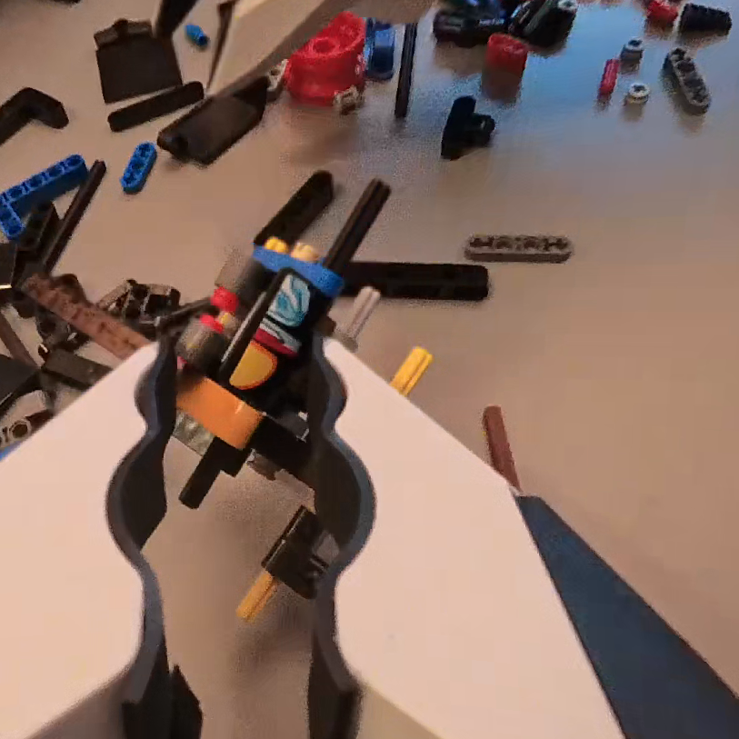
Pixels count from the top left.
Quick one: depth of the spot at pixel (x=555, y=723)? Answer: 7 cm
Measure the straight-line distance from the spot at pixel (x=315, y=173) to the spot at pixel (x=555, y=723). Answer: 21 cm
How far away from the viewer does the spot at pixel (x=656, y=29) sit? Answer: 31 cm
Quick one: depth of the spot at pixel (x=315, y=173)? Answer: 25 cm
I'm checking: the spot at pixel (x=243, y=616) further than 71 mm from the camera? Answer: yes
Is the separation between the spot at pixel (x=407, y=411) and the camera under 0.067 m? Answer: no
